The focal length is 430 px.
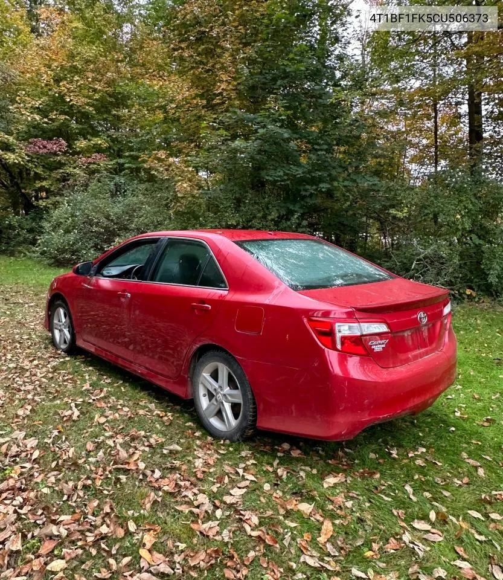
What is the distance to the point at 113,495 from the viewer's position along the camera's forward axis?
2590 mm

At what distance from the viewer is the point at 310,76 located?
8.90m

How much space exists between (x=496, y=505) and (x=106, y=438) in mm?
2656

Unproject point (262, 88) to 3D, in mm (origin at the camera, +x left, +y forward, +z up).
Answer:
(-247, 9211, 4333)

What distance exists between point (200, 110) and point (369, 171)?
4.22m

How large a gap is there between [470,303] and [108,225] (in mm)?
9642

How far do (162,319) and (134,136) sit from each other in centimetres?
1436

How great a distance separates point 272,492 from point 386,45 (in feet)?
36.8

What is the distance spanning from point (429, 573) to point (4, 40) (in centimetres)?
2427

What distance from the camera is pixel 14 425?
3.42 m

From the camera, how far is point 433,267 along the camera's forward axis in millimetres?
8070

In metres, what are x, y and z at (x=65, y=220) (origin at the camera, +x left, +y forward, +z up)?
(5.69, 13.11, 2.14)

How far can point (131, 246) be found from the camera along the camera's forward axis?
13.9 feet

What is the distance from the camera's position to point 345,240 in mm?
10203

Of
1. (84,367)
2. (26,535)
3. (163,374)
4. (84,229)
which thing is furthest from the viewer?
(84,229)

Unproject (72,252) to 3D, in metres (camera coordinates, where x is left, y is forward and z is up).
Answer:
(5.27, 12.59, 1.11)

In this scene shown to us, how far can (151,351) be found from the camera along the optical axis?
3.72 meters

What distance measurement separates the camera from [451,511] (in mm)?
2508

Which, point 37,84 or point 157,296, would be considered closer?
point 157,296

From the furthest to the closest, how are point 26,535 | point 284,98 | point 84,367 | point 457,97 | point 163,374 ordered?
point 457,97 > point 284,98 > point 84,367 > point 163,374 > point 26,535

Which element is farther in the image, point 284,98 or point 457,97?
point 457,97

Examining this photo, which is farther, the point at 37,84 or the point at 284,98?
the point at 37,84

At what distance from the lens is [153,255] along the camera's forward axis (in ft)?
12.8
